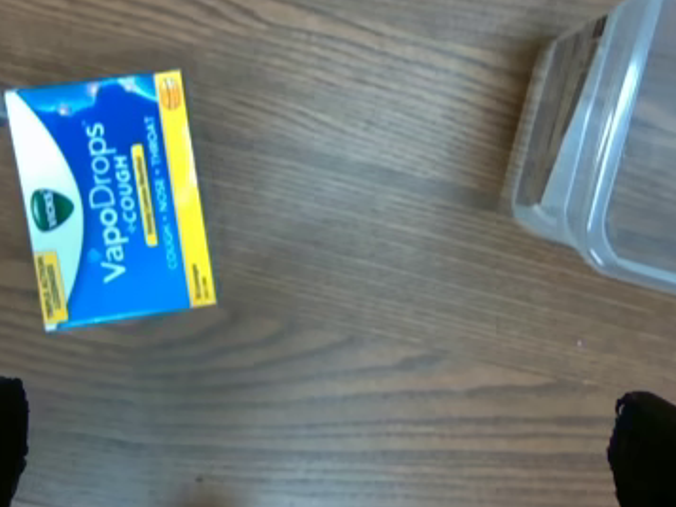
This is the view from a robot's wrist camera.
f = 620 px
est. length of the blue-yellow box (mm): 110
range to the blue-yellow box (mm): 282
the blue-yellow box grasp width (mm): 77
